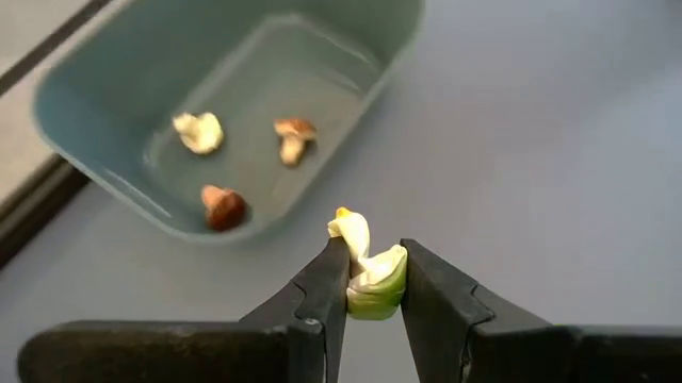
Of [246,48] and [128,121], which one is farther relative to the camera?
[246,48]

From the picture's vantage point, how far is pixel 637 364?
0.116ft

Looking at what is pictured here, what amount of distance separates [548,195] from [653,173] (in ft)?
0.270

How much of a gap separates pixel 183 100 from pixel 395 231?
183 millimetres

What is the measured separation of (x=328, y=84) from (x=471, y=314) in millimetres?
235

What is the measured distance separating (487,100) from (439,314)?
24.1 cm

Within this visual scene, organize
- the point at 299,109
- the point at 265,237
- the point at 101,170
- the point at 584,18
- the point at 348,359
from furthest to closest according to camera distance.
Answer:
the point at 584,18
the point at 299,109
the point at 265,237
the point at 348,359
the point at 101,170

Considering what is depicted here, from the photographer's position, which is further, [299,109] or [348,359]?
[299,109]

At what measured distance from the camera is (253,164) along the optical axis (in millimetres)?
250

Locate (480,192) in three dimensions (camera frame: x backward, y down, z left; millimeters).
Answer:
(-247, -2, -97)

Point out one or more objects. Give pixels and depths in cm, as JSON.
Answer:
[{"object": "small pale yellow-green toy vegetable", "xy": [367, 270], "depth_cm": 9.7}]

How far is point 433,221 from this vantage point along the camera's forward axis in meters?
0.241

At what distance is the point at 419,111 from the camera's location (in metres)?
0.267

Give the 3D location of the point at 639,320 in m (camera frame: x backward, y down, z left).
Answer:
(-0.220, 0.081, -0.191)

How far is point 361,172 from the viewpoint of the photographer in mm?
252

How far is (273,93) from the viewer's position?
10.52 inches

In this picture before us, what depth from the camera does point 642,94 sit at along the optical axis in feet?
0.889

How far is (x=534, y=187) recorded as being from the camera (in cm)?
24.8
